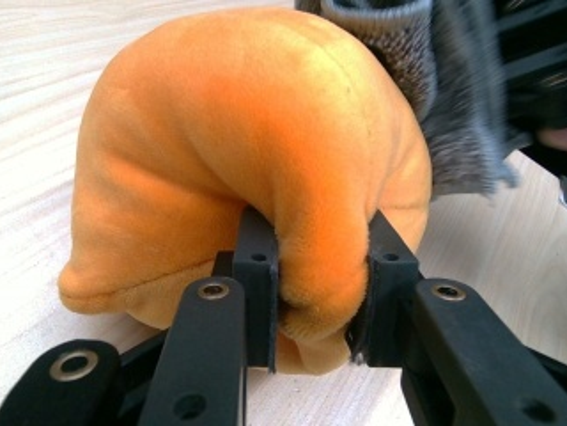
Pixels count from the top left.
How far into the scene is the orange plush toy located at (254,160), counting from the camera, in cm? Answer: roughly 7.8 cm
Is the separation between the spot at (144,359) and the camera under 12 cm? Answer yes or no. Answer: yes
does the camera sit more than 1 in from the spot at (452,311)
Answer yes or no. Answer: yes
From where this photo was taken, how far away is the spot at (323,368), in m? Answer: roughly 0.096 m
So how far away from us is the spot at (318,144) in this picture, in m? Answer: roughly 0.072 m
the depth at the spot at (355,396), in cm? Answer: roughly 16.5 cm
